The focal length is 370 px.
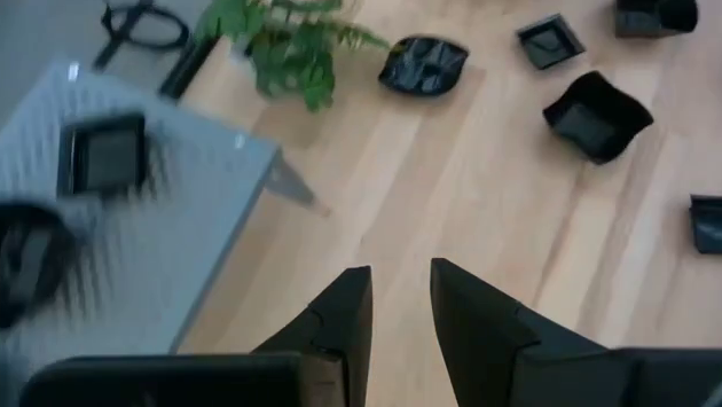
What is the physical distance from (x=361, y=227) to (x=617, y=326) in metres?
0.282

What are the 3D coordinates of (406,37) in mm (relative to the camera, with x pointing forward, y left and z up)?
(484, -59, 217)

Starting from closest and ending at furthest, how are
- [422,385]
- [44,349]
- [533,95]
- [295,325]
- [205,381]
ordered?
[205,381], [295,325], [44,349], [422,385], [533,95]

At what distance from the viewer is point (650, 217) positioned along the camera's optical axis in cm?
39.8

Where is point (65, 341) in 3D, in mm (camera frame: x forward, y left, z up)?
(255, 206, -96)

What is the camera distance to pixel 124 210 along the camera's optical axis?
28.1cm

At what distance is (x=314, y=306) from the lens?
0.075 m

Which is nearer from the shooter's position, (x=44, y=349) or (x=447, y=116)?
(x=44, y=349)

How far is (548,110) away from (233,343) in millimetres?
431

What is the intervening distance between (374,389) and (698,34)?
568 mm

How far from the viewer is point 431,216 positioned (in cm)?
41.7

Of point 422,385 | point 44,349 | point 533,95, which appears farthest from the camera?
point 533,95

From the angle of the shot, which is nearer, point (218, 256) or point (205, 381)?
point (205, 381)

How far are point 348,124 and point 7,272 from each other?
0.337 meters

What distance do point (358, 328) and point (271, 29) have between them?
38.4cm

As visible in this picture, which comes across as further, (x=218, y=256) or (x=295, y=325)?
(x=218, y=256)

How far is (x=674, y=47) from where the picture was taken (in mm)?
450

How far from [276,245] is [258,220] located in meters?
0.038

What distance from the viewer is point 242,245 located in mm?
425

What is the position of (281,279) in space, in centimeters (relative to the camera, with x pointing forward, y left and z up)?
(41.1, 8.8, -8.4)

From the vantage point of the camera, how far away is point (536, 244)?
0.400 m

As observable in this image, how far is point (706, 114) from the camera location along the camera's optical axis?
1.393 ft

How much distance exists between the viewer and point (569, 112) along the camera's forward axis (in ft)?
1.369
